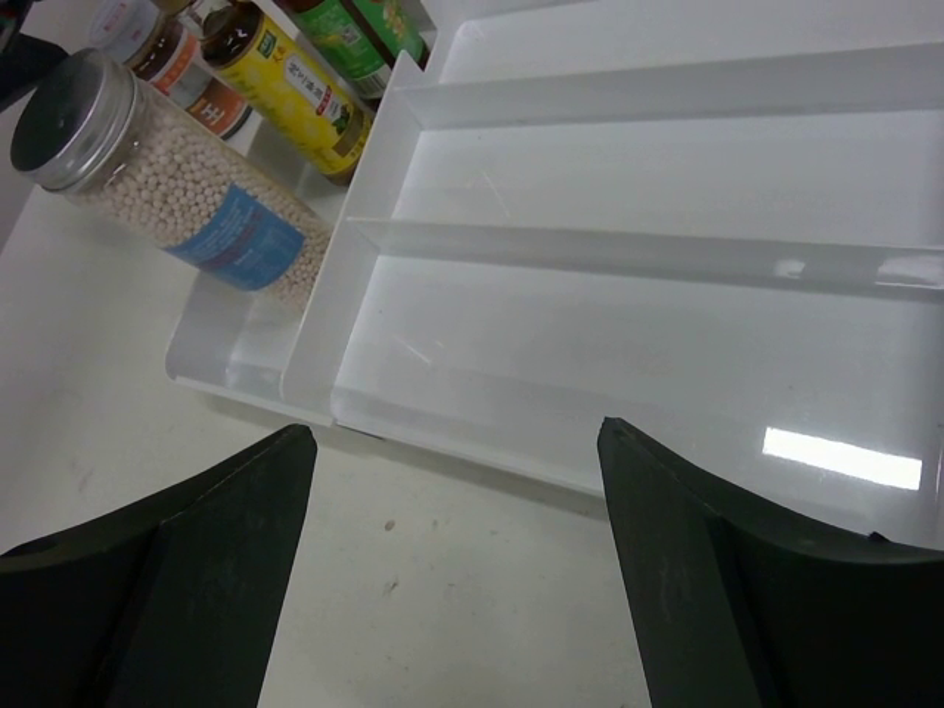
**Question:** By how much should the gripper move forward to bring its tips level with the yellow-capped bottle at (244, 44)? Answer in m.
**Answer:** About 0.203 meters along the axis.

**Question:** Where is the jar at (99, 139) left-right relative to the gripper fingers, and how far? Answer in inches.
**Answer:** Just about 5.3 inches to the left.

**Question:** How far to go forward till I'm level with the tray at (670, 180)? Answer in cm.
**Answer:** Looks like 14.9 centimeters.

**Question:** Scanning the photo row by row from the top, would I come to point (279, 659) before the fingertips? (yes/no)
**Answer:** No.

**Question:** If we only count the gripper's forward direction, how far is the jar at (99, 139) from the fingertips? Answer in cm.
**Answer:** 12.0 centimeters or so.

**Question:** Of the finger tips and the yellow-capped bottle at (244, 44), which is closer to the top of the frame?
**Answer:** The yellow-capped bottle at (244, 44) is closer to the top edge than the finger tips.

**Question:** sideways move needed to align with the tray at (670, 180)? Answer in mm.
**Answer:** About 95 millimeters to the right, I think.

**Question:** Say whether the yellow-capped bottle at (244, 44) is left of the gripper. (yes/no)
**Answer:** yes

